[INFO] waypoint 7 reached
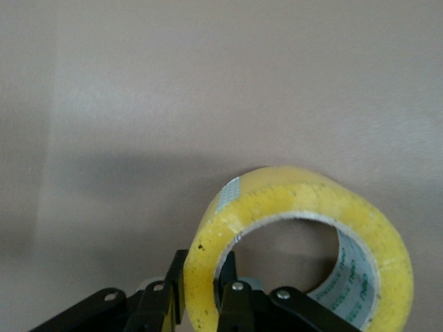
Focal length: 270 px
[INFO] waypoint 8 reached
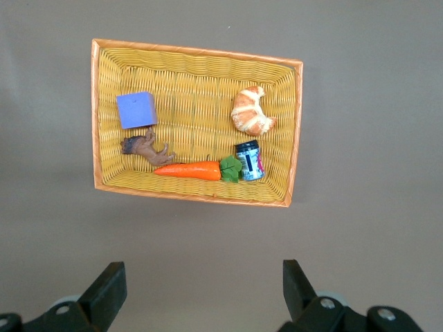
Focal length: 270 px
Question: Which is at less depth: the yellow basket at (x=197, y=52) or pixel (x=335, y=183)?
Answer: the yellow basket at (x=197, y=52)

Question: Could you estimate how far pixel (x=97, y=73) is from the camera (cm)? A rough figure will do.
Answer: ~48 centimetres

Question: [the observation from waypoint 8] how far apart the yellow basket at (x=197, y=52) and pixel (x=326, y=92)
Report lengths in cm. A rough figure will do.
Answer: ~28 centimetres

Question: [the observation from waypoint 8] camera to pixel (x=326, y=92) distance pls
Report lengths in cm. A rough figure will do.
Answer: ~56 centimetres

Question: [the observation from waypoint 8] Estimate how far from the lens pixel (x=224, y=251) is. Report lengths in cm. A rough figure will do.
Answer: ~60 centimetres

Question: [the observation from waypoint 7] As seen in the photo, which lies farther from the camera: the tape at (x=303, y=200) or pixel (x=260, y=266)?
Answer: pixel (x=260, y=266)

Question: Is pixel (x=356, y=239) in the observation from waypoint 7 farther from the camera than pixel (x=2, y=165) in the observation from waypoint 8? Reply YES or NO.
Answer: NO

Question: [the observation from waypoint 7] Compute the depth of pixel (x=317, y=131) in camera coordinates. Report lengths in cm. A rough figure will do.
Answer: ~17 centimetres

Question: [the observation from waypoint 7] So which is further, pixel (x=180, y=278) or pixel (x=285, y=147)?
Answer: pixel (x=285, y=147)

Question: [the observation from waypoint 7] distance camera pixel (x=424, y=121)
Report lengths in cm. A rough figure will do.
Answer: ~16 centimetres

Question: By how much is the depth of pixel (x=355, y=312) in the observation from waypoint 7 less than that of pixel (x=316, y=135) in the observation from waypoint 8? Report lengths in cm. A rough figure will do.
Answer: 44 centimetres

